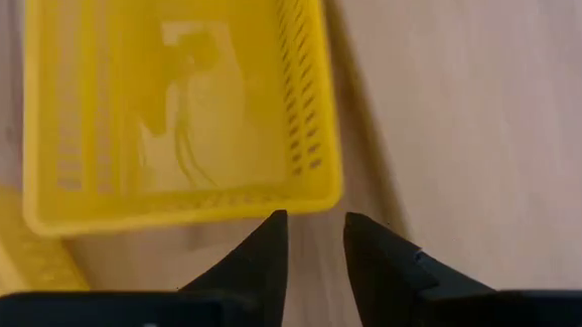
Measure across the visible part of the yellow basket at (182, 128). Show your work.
True size ≈ 11.5 cm
Opposite edges: (25, 109), (334, 109)
Size in the image = 334 − 25 = 309 px
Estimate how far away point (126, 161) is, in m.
0.17
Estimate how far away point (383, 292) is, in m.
0.07
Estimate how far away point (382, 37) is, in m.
0.17
